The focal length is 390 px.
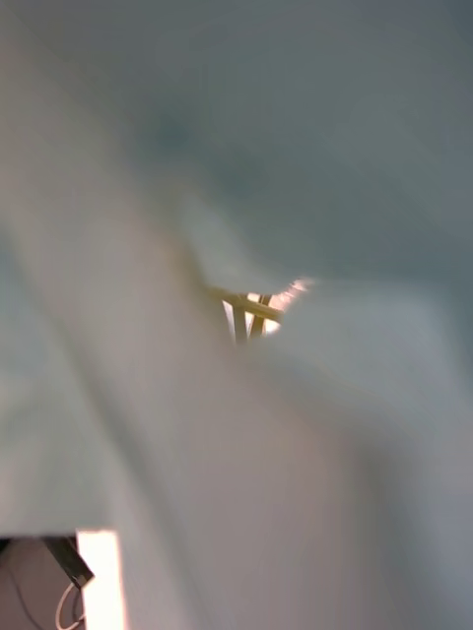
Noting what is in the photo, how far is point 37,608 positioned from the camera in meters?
1.698
